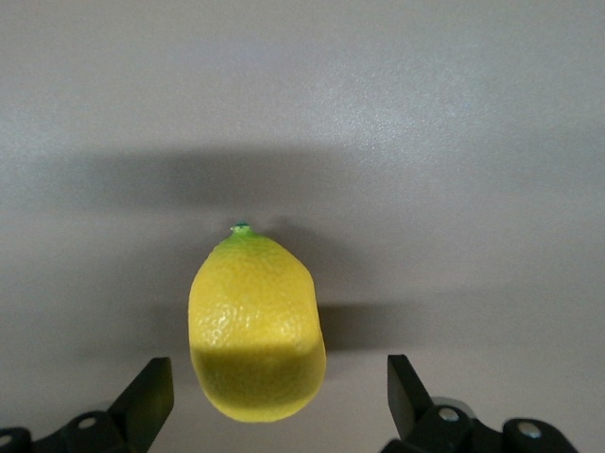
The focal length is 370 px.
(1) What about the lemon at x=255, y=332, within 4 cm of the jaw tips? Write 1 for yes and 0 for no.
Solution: 1
